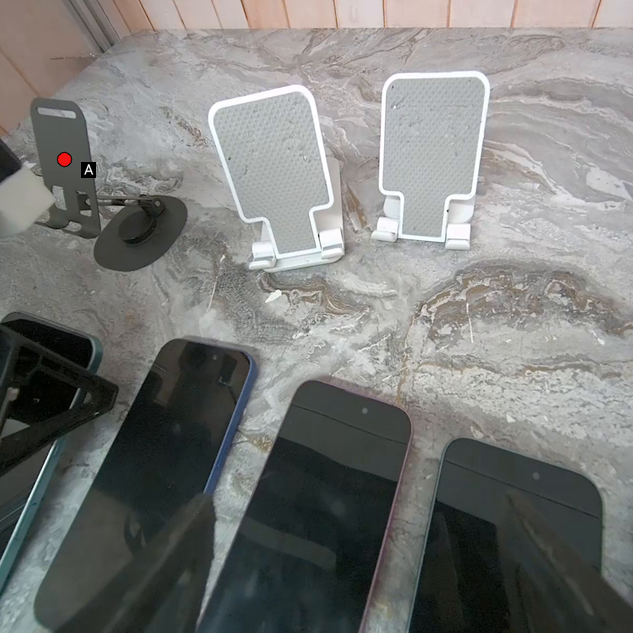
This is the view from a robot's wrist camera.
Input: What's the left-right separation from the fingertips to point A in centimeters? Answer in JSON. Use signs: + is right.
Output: {"right_cm": -19.8}
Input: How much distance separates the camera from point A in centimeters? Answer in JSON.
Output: {"value_cm": 24.7}
